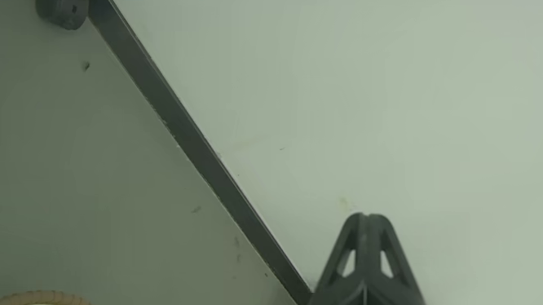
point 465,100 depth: 52.1 centimeters.
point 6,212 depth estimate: 49.1 centimeters.
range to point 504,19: 46.6 centimeters.
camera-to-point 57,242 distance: 52.2 centimeters.
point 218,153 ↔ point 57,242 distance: 26.6 centimeters.
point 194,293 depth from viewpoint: 65.1 centimeters.
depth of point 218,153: 70.0 centimeters.
